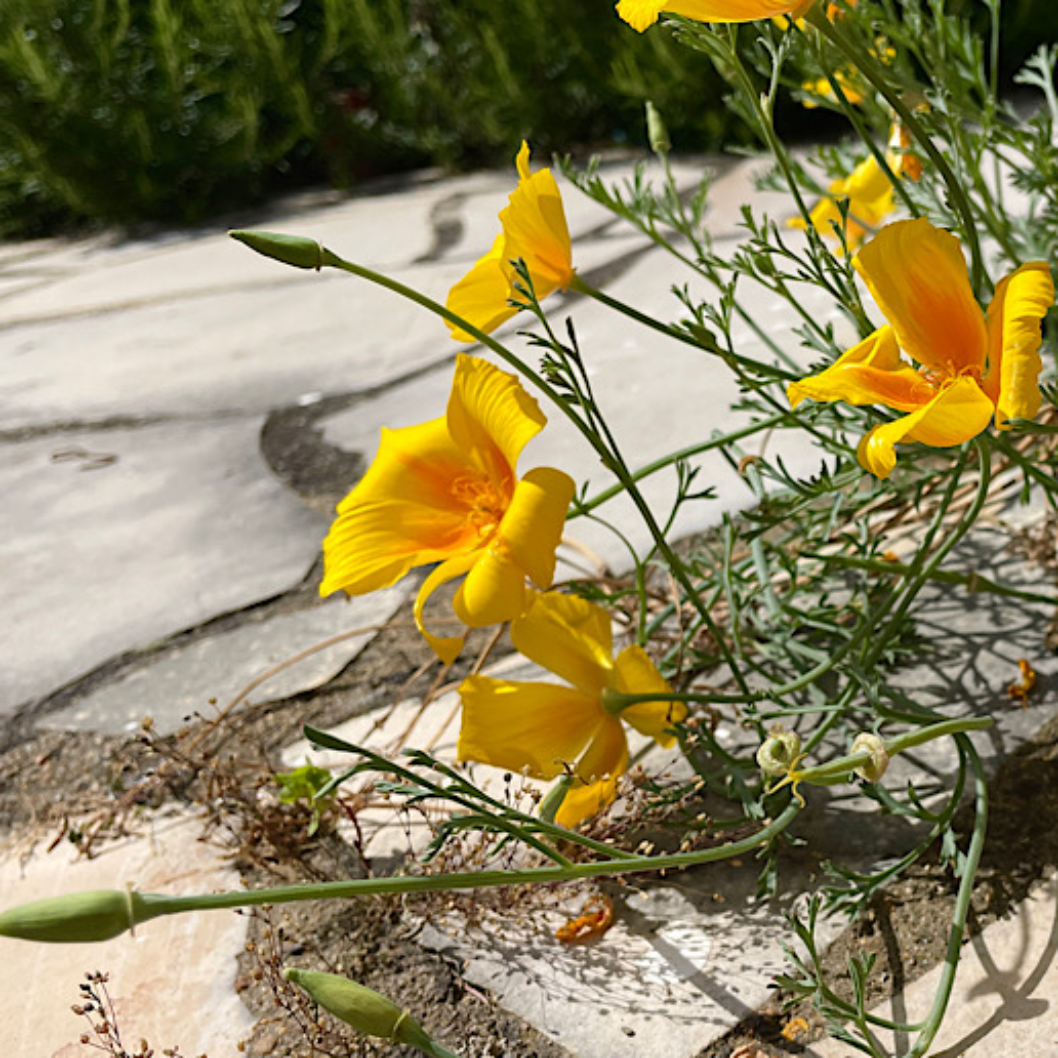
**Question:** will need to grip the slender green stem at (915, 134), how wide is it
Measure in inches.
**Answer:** 0.1 in

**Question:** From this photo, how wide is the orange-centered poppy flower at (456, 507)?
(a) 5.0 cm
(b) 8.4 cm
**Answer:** a

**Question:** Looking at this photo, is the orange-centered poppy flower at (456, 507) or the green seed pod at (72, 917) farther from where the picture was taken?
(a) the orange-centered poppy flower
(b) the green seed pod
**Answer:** a

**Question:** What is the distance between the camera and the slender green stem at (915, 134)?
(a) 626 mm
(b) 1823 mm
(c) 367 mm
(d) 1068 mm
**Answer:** c

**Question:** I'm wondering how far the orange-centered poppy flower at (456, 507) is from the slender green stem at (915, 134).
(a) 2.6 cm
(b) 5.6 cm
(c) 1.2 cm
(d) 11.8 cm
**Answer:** d

